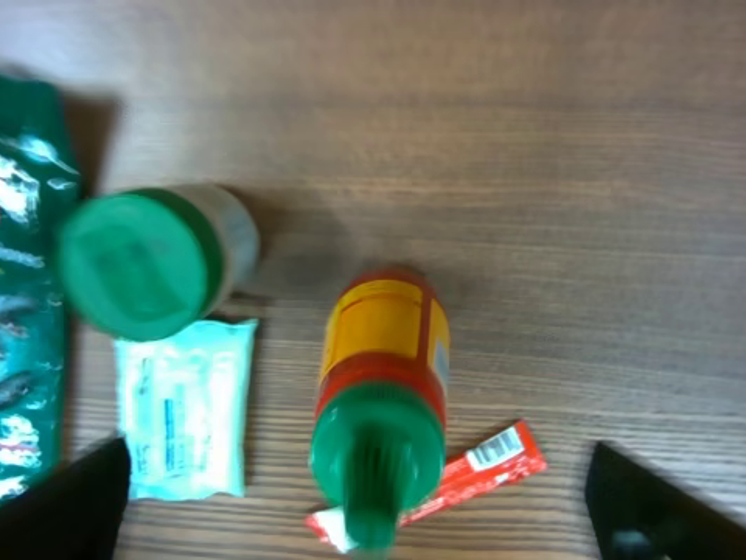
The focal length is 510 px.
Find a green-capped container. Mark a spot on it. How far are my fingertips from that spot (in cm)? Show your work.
Where the fingertips would meet: pixel (356, 463), depth ≈ 9.5 cm
Green-capped container: pixel (156, 243), depth ≈ 21.2 cm
Ahead = object depth − fingertip depth = 21.2 − 9.5 = 11.7 cm
Right of the fingertips ≈ -8.5 cm
Down from the fingertips ≈ -5.0 cm
Straight-line distance = √(ahead² + right² + down²) = √(11.7² + (-8.5)² + (-5.0)²) = 15.3 cm
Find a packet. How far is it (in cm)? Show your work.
Location: (187, 371)
Edges: (120, 410), (244, 410)
Size in the image = 244 − 120 = 124 px
Actual size ≈ 7.4 cm
Depth = focal length × actual size / size in the image = 510 × 7.4 / 124 = 30.4 cm
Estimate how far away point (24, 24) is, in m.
0.278
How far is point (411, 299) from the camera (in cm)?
22.5
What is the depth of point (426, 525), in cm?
32.8
